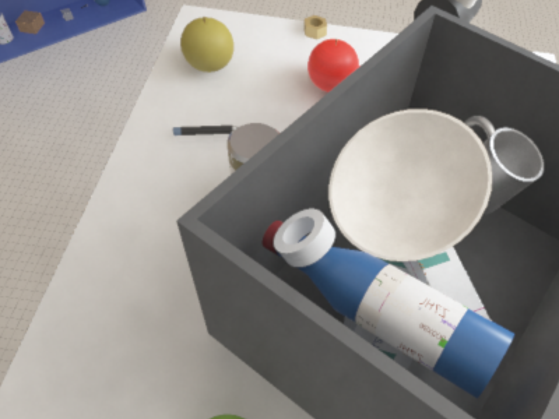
Point (146, 57) is it farther from camera than the bottle seen at (408, 314)?
(A) No
(B) Yes
(B) Yes
How far away from the viewer does the marker seen at (203, 130) sit?
(A) 29.5 inches
(B) 59.1 inches
(A) 29.5 inches
Does point (262, 203) appear deeper in the image than point (17, 292)?
(A) Yes
(B) No
(B) No
Figure out whether point (246, 232) or point (169, 185) is nearer the camera.
(A) point (169, 185)
(B) point (246, 232)
(B) point (246, 232)
